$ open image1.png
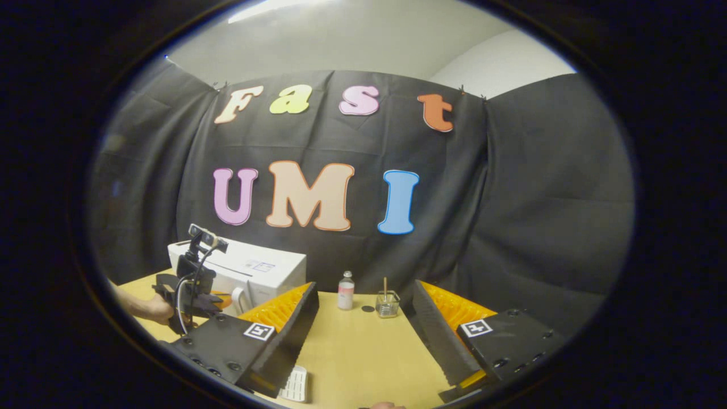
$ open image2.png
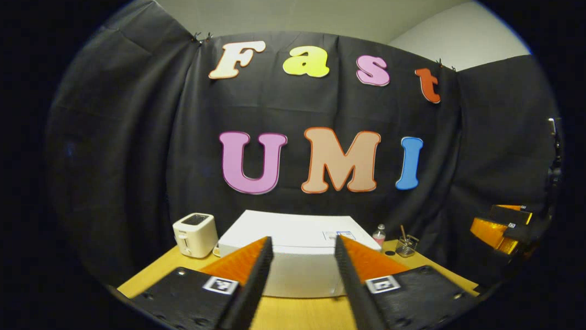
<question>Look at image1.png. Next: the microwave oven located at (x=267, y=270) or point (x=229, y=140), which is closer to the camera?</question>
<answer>the microwave oven located at (x=267, y=270)</answer>
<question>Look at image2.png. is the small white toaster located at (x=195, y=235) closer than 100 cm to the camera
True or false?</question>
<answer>true</answer>
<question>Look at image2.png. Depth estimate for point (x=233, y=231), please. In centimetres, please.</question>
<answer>roughly 42.3 cm</answer>
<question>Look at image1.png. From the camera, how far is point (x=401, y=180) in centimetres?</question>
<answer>roughly 78.0 cm</answer>
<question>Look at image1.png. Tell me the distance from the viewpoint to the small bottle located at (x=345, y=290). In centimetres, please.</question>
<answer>roughly 64.3 cm</answer>
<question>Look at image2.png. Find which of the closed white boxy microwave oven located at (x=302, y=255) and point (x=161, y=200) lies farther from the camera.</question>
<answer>point (x=161, y=200)</answer>
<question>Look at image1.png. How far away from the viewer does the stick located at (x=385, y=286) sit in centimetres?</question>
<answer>roughly 69.8 cm</answer>
